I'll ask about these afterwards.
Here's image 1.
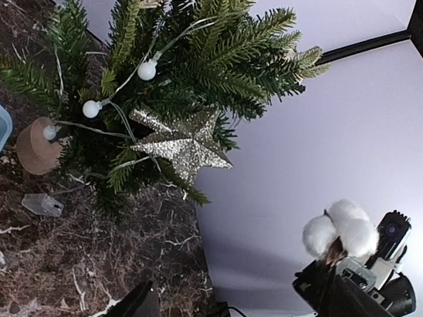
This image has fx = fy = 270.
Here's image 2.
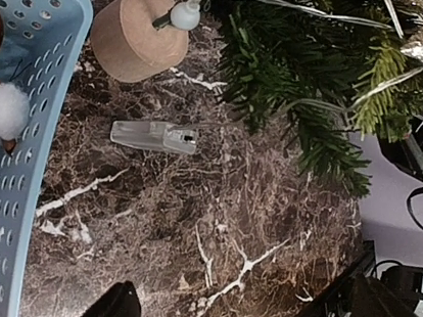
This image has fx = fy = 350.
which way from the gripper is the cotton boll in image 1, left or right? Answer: right
